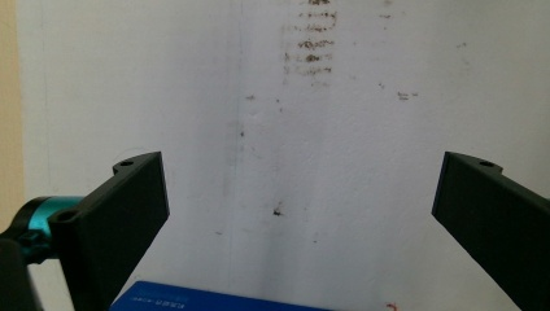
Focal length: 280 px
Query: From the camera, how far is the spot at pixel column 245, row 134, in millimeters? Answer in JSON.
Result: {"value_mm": 245}
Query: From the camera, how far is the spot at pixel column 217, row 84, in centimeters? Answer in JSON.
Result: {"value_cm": 24.2}
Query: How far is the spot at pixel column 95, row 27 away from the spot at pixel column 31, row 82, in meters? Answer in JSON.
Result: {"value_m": 0.080}
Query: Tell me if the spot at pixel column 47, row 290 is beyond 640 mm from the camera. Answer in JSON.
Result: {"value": false}
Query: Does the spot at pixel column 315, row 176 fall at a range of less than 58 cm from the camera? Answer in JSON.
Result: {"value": true}
